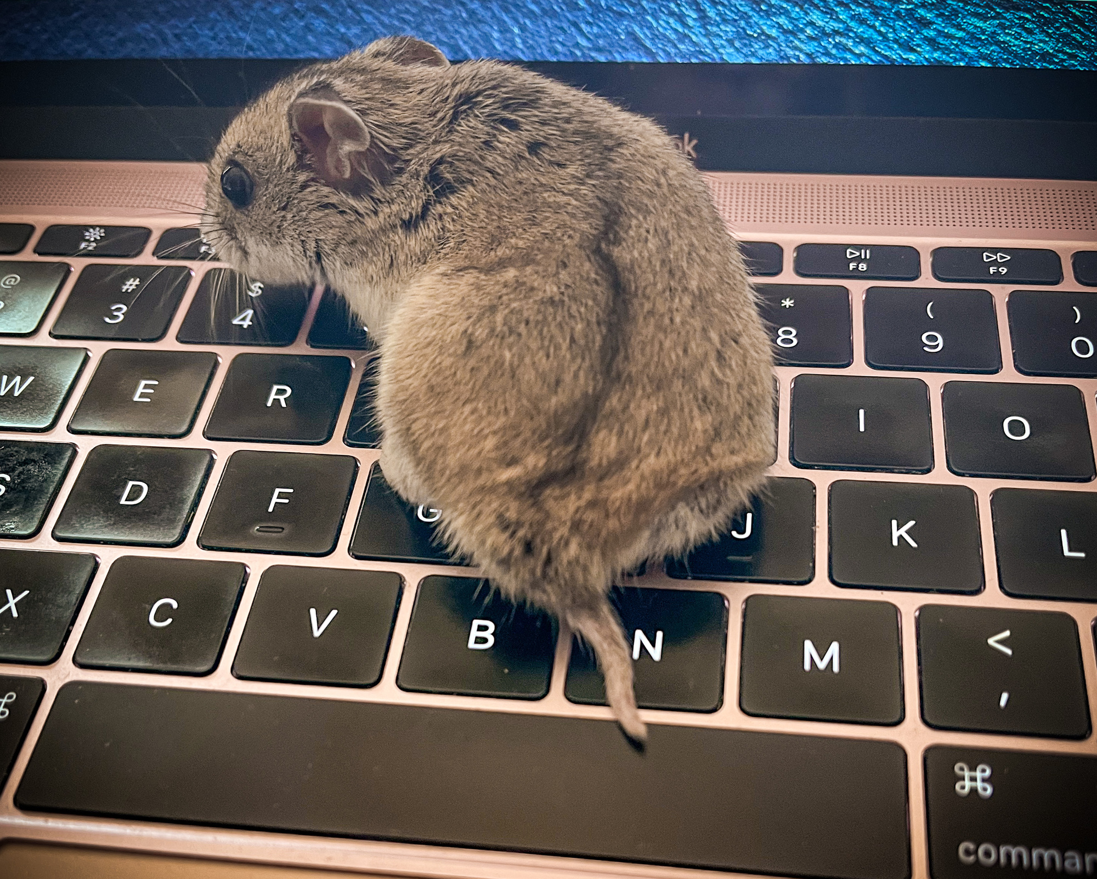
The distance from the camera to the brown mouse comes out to six inches.
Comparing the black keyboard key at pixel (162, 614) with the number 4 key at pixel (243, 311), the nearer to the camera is the black keyboard key.
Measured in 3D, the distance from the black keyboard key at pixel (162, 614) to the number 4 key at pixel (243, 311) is two inches.
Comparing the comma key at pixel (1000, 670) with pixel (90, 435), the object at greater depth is pixel (90, 435).
